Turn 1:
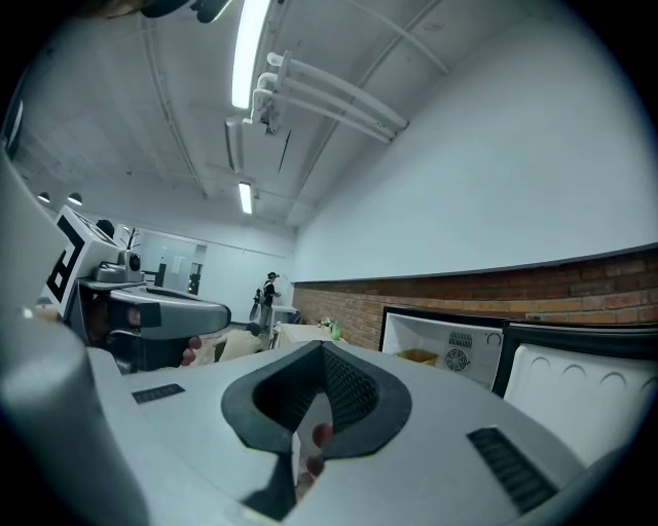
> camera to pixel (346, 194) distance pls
2.02 metres.
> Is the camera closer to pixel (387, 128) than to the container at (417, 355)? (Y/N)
N.
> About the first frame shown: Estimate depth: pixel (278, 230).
4.55 metres.
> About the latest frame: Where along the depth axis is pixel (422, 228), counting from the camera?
0.90 metres.
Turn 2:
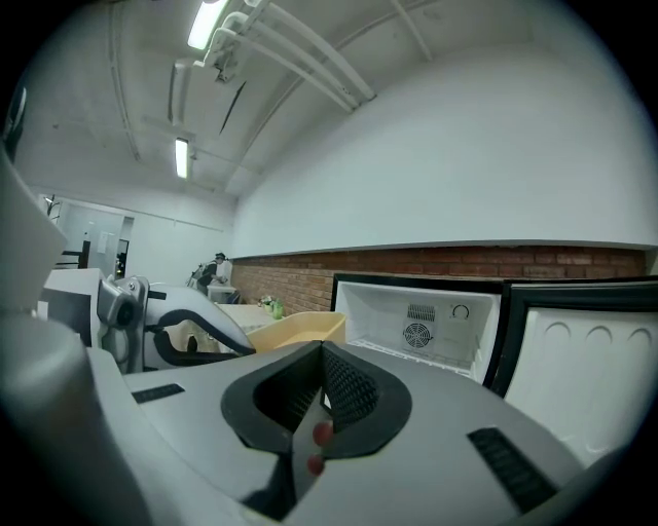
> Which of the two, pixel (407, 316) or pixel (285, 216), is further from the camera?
Pixel (285, 216).
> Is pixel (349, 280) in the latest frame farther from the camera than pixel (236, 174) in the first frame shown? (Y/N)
N.
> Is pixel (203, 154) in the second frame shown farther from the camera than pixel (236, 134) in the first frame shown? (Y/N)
Y.
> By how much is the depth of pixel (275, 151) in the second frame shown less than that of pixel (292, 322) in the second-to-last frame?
0.77 metres.
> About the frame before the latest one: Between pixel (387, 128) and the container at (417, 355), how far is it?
1.83 metres.
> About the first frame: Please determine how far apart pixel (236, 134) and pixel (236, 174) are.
1.71 metres.
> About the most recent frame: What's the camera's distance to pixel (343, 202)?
1.05 metres.
